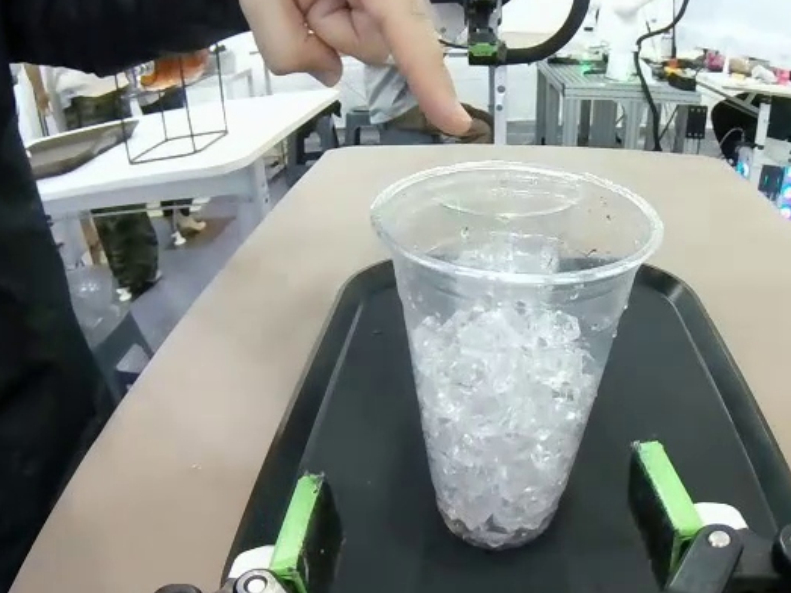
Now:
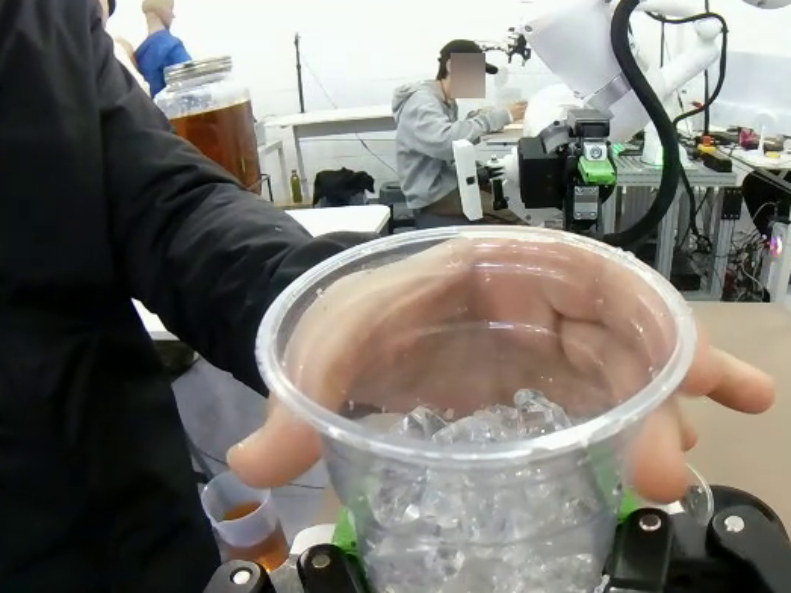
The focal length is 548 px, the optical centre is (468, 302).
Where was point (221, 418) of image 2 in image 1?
hidden
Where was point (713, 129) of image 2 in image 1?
[681, 55]
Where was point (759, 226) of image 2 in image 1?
[726, 151]
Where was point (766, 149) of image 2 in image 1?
[731, 70]
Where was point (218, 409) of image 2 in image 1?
[173, 320]
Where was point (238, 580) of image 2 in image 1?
on the gripper
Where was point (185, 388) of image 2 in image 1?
[145, 305]
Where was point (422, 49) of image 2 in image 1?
out of view
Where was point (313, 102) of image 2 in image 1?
hidden
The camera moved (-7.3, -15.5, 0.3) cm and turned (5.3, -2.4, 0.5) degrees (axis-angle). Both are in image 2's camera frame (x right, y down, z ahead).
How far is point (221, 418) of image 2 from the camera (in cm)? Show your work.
In image 1: hidden, so can't triangulate
Depth by eye ~ 197.2 cm
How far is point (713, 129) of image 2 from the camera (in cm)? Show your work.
In image 1: (681, 55)
Lens distortion: too large to triangulate
Depth by eye ~ 225.7 cm
